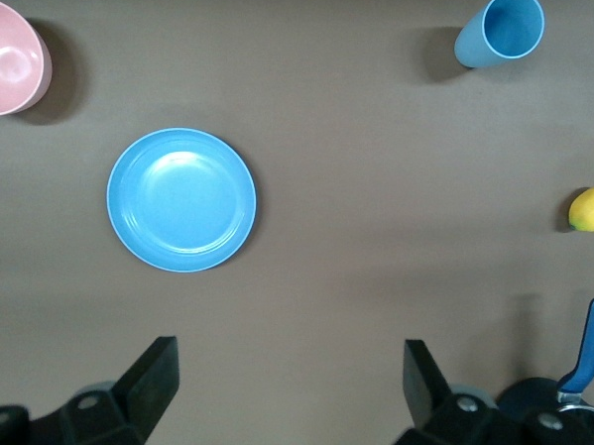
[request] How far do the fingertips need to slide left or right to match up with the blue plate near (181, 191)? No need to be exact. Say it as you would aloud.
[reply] left: one hundred seventy-eight millimetres
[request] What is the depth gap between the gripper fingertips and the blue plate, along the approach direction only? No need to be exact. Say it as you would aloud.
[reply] three hundred eighty millimetres
